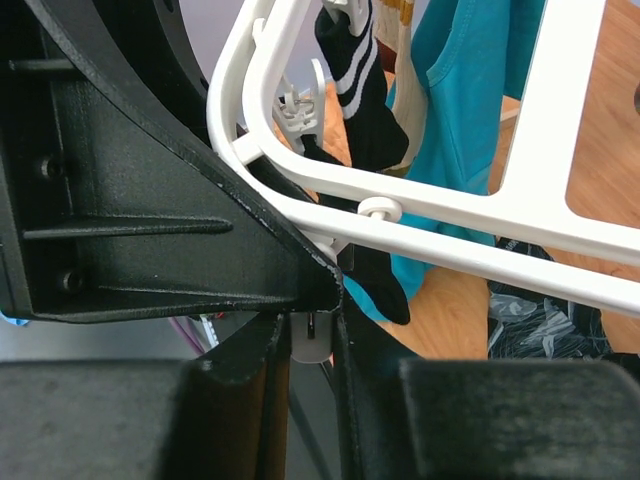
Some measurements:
How far does the spot at pixel 120,160 lie from the point of view of this shot?
[1] 9.3 cm
[2] 19.0 cm
[3] 38.8 cm
[4] 79.0 cm
Answer: 1
In this picture, how far from the camera is the spot at pixel 49,376?
[1] 2.0 cm
[2] 5.4 cm
[3] 3.3 cm
[4] 1.2 cm
Answer: 3
What's the depth of the spot at pixel 106,280 in this frame?
[1] 20.3 cm
[2] 10.4 cm
Answer: 2
Please report the distance between the lens and the spot at pixel 241,221.
[1] 29.9 cm
[2] 9.4 cm
[3] 16.7 cm
Answer: 2
Report the depth value at the spot at pixel 569,44.
[1] 9.9 cm
[2] 57.5 cm
[3] 32.0 cm
[4] 17.8 cm
Answer: 1
Order the spot at pixel 497,334 and the spot at pixel 578,150 by distance to the camera: which is closest?
[1] the spot at pixel 578,150
[2] the spot at pixel 497,334
Answer: 2
